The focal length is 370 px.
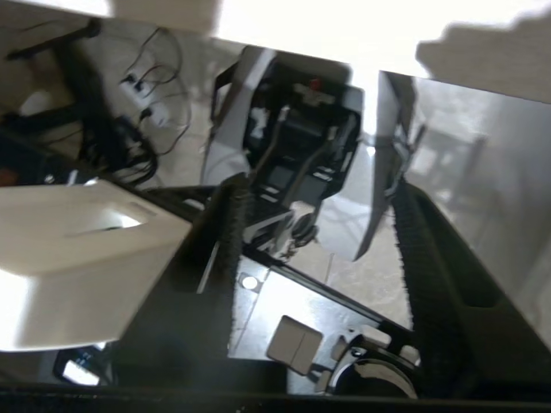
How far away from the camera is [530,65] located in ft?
0.883

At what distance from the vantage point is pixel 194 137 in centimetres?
143.1

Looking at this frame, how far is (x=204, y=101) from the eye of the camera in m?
1.349

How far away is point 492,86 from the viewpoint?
0.286 m

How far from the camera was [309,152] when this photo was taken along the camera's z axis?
1035mm

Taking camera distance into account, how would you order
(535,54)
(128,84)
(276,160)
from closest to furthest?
(535,54) < (276,160) < (128,84)

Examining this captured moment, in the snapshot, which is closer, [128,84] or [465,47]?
[465,47]

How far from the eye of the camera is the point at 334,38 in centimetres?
31.5

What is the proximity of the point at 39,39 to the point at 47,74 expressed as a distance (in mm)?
127

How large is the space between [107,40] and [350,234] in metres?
1.137

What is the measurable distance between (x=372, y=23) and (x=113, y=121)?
4.551 feet

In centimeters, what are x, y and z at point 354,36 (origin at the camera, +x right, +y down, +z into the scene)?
(6.7, -14.2, 30.9)

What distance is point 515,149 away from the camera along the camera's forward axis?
0.908m

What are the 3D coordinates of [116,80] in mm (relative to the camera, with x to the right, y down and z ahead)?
(-607, -484, 1440)

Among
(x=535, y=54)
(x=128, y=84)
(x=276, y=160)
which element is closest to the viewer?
(x=535, y=54)

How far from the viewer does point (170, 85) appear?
4.497 feet

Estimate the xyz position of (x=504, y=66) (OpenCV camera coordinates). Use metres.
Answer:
(0.175, -0.107, 0.276)

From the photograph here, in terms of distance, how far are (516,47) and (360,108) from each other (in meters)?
0.700

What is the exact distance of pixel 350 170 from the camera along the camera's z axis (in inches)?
40.54

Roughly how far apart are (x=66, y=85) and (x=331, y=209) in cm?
111.7

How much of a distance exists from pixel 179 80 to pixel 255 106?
1.481ft

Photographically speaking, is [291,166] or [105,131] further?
[105,131]
